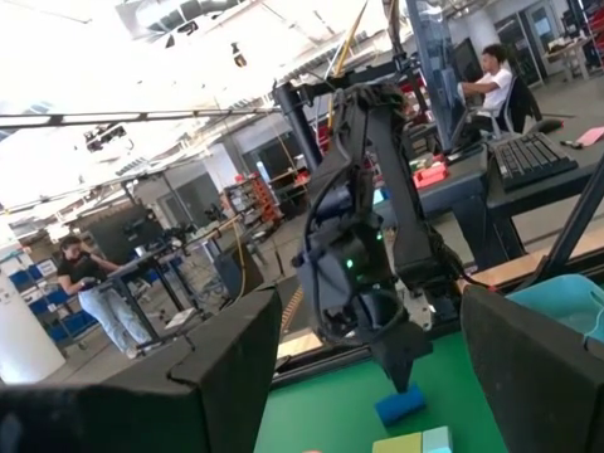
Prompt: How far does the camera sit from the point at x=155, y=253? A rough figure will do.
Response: about 447 centimetres

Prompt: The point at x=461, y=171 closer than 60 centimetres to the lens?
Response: no

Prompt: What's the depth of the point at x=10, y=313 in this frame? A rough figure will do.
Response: about 472 centimetres

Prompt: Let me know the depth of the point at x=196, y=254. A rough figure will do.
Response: about 508 centimetres

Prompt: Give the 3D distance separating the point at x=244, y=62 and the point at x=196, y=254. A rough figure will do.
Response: about 238 centimetres

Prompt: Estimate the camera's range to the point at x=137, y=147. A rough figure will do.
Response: about 532 centimetres

